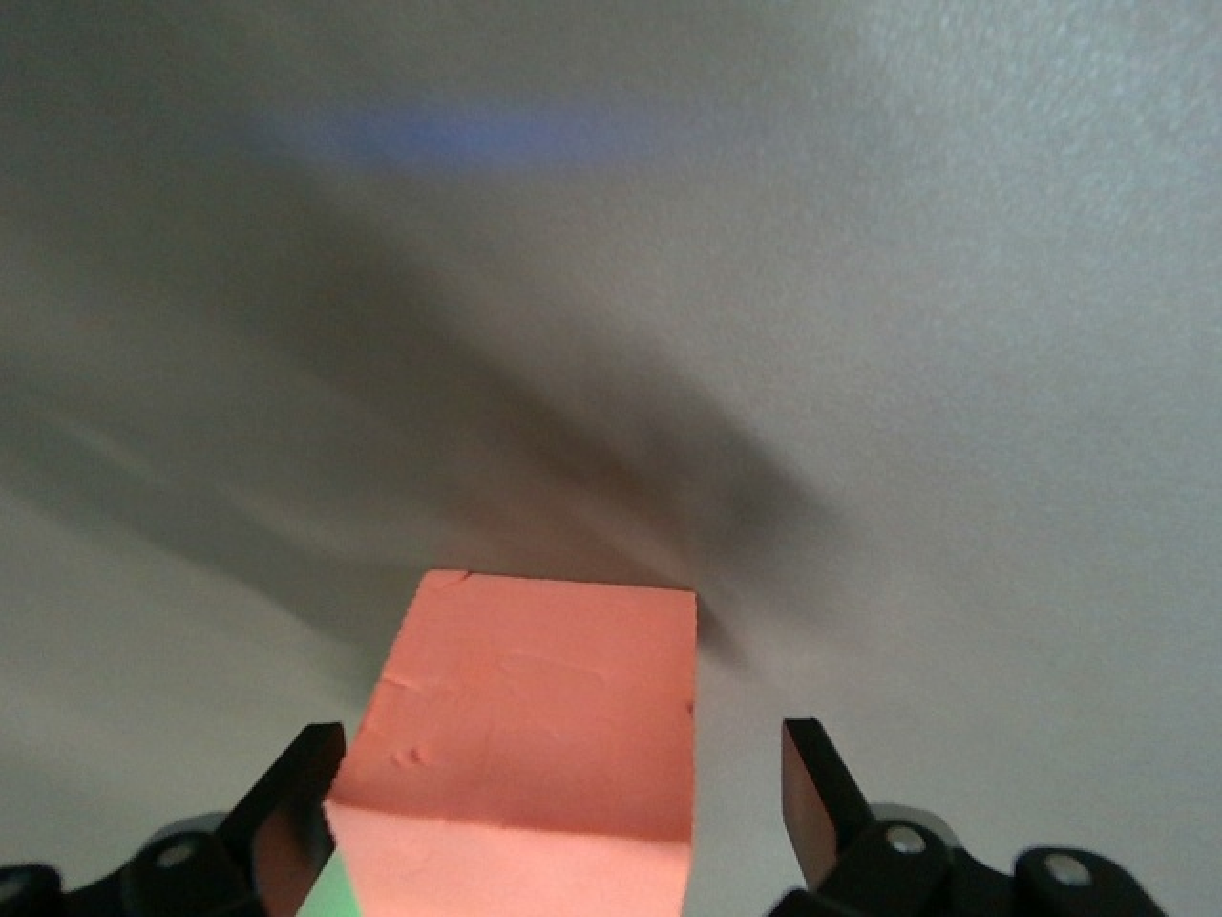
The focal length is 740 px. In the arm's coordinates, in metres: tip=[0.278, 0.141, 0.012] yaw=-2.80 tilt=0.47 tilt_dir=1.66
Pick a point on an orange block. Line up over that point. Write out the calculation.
Orange block: at (516, 782)
Spot straight below the gripper: (577, 675)
Error right in the picture ~ 0.000 m
Error up in the picture ~ 0.033 m (as if seen from straight overhead; perspective puts the point's pixel below the landing spot)
Picture right, in the arm's axes = (cos(yaw), sin(yaw)) = (cos(-2.80), sin(-2.80)) = (-0.942, -0.335)
Picture up, in the arm's axes = (-sin(yaw), cos(yaw)) = (0.335, -0.942)
Move = error right * picture right + error up * picture up = 0.000 * (-0.942, -0.335) + 0.033 * (0.335, -0.942) = (0.011, -0.031) m
Goal = tip + move = (0.278, 0.141) + (0.011, -0.031) = (0.289, 0.110) m
Length of the move = sqrt(0.011**2 + (-0.031)**2) = 0.033 m
Lined up before moving (within 0.02 m)? 0.033 >= 0.02, so no
